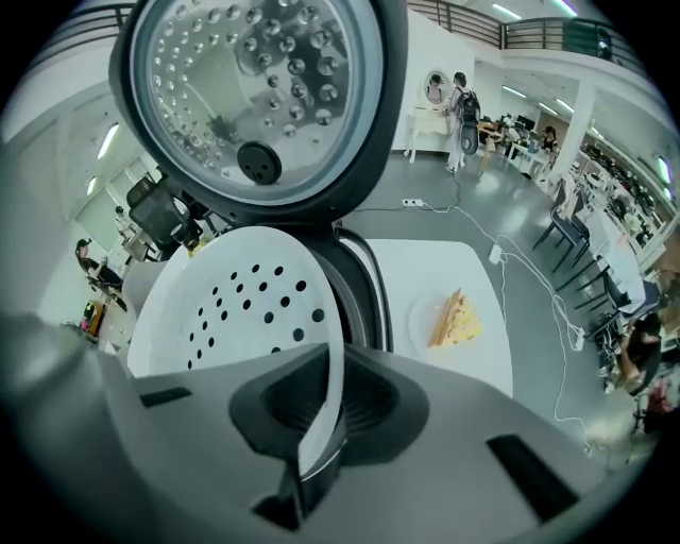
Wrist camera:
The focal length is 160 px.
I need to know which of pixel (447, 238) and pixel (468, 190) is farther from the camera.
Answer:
Pixel (468, 190)
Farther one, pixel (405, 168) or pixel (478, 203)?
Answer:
Pixel (405, 168)
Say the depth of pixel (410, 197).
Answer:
5.6 ft
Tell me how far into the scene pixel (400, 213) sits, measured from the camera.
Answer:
5.1 ft
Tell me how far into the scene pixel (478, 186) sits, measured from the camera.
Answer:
5.8 ft
